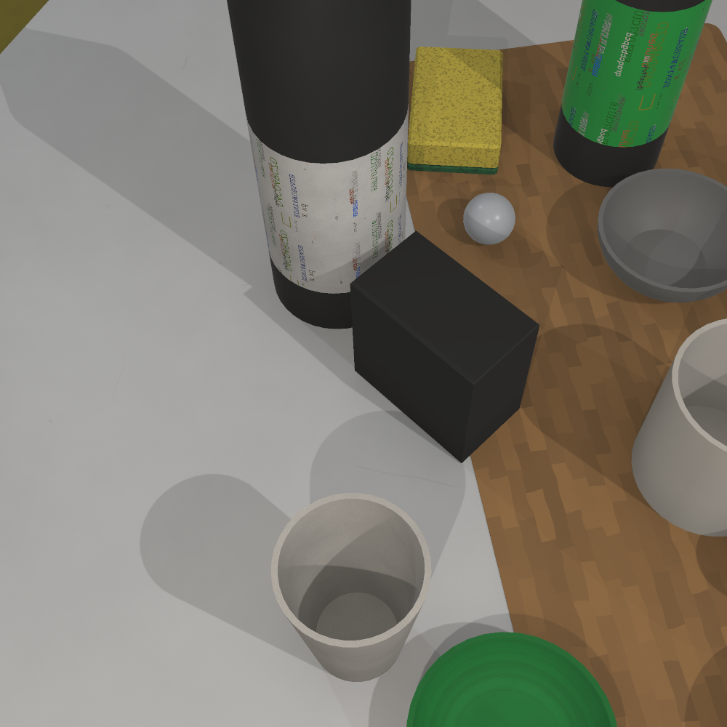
Question: Depth to the sponge at (x=456, y=110), please. Measure in mm. Tell me briefly.
Answer: Depth: 690 millimetres.

Question: Report the depth value at the cup at (x=352, y=581). Measure in mm. Tell me briefly.
Answer: 525 millimetres from the camera.

Question: Work out which of the ball at (x=489, y=218) and the spot at (x=351, y=639) is closer to the camera. Tell me briefly.
Answer: Going with the spot at (x=351, y=639).

Question: distance from the cup at (x=352, y=581) to the bowl at (x=667, y=234), in mm? Tell me briefly.
Answer: 326 millimetres

Question: Which is closer: the spot at (x=296, y=211), the spot at (x=326, y=318)? Tell me briefly.
Answer: The nearer one is the spot at (x=296, y=211).

